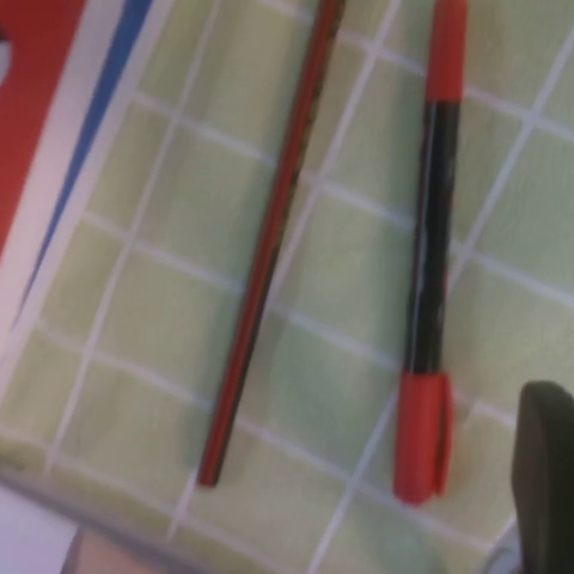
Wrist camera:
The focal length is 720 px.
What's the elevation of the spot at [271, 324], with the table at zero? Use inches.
Its height is 0.0 inches.
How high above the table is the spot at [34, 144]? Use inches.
Its height is 1.0 inches.
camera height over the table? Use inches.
The camera is at 8.3 inches.
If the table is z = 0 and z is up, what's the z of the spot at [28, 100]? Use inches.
Its height is 1.1 inches.
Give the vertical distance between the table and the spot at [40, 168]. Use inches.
It's 1.0 inches up.
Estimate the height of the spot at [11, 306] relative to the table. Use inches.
Its height is 0.8 inches.
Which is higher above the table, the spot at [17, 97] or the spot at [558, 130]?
It's the spot at [17, 97].
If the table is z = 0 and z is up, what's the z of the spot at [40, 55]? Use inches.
Its height is 1.1 inches.
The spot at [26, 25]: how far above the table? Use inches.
Its height is 1.1 inches.
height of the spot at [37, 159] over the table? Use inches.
Its height is 1.0 inches.
